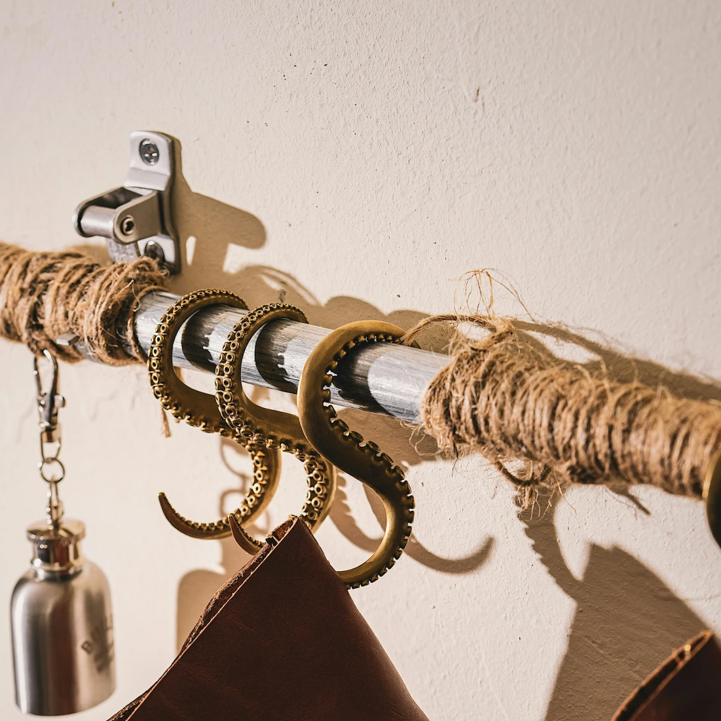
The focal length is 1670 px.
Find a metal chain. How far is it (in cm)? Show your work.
Pixel: (50, 434)
Edge pixels: (45, 351), (54, 528)
Span in the image = √((54 - 45)² + (528 - 351)²) = 177 px
Actual span ≈ 6.6 cm
Depth = focal length · actual span / span in the image = 1670 · 6.6 / 177 = 62.3 cm
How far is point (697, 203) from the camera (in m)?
0.502
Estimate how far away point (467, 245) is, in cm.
54.9
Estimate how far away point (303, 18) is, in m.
0.565
